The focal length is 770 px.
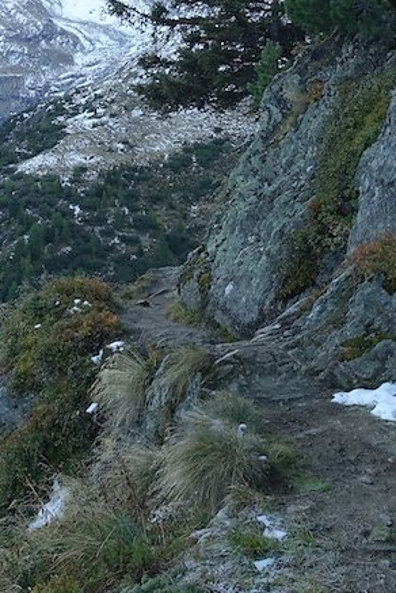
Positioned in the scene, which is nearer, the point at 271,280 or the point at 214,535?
the point at 214,535

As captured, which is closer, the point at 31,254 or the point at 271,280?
the point at 271,280

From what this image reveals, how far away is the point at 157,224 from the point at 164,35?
2347cm

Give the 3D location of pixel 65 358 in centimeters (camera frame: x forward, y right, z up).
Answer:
(1376, -231, -105)

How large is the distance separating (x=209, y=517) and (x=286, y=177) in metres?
10.5

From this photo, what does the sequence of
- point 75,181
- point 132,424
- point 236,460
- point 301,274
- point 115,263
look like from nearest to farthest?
point 236,460 → point 132,424 → point 301,274 → point 115,263 → point 75,181

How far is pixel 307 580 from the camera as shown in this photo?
16.6ft

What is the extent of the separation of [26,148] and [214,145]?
61.9ft

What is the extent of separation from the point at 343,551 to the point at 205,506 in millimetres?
1411

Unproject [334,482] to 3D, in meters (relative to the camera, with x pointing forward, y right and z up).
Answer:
(6.84, 1.16, -1.55)

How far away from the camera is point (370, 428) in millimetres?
8117

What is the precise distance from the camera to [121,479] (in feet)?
24.1

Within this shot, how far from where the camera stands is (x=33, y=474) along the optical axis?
38.3 feet

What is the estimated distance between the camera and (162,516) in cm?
651

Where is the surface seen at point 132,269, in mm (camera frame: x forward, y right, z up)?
(42069, -3565, 1577)

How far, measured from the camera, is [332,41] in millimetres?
16624

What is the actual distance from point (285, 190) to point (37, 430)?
22.5 ft

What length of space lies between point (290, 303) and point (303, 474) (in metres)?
6.47

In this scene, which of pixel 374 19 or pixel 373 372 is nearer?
pixel 373 372

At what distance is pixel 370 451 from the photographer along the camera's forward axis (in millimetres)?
7545

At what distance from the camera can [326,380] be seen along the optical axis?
9759 millimetres

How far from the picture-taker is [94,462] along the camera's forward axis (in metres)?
9.94

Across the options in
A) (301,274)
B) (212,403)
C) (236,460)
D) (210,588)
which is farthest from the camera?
(301,274)
